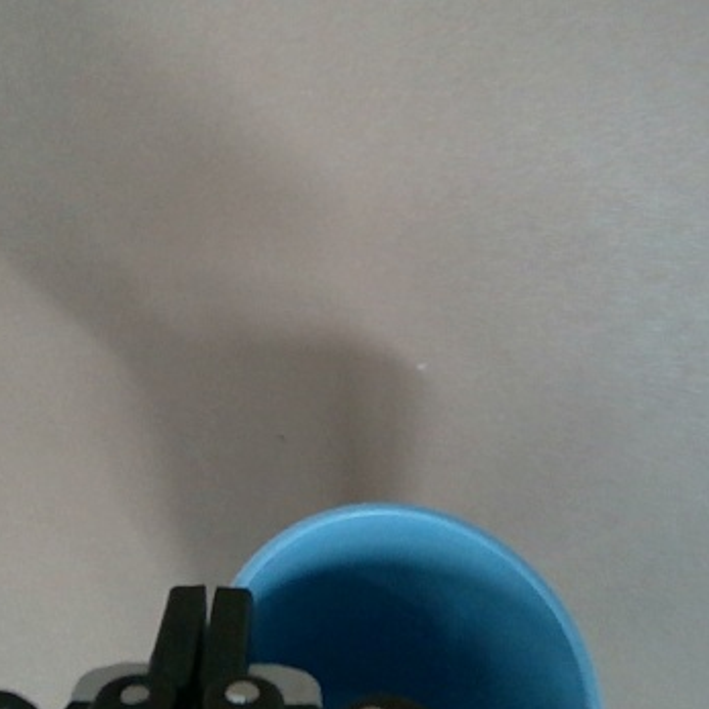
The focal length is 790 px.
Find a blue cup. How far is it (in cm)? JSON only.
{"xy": [403, 601], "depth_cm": 18.8}
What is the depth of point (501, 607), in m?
0.171
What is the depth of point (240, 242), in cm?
22.4
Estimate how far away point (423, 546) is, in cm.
17.1
